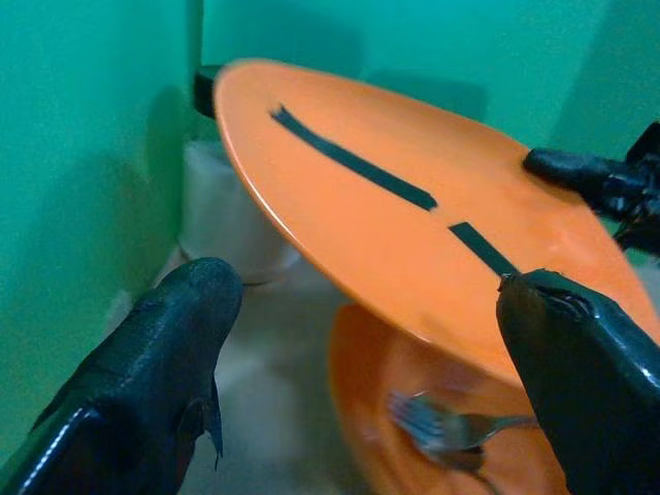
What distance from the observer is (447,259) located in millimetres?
174

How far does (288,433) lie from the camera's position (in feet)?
0.812

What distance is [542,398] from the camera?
0.082 m

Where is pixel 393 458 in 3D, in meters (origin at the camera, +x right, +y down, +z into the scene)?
(0.033, 0.114, 0.227)

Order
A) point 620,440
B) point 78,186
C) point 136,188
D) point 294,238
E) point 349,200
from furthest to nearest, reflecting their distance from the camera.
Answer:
point 136,188 → point 78,186 → point 349,200 → point 294,238 → point 620,440

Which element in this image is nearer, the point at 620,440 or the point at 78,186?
the point at 620,440

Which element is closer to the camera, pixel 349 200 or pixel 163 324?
pixel 163 324

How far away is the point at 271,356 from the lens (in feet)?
0.965

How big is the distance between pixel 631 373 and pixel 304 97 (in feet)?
0.682

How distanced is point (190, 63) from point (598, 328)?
0.370m

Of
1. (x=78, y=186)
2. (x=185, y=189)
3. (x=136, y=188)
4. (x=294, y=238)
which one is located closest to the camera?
(x=294, y=238)

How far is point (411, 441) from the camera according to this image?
0.241m

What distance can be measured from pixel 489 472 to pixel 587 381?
0.687 feet

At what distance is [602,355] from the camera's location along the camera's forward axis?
0.220 ft

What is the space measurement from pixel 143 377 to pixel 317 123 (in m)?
0.179

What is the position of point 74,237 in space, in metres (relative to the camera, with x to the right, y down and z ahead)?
(-0.136, -0.005, 0.220)

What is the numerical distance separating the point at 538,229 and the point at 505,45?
9.34 inches

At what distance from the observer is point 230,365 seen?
0.282m

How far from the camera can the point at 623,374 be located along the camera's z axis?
0.063 m

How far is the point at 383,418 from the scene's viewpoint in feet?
0.798

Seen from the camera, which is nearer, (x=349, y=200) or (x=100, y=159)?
(x=349, y=200)

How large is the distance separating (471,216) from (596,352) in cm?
15.9

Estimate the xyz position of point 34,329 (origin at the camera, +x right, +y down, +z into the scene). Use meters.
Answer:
(-0.141, 0.039, 0.198)
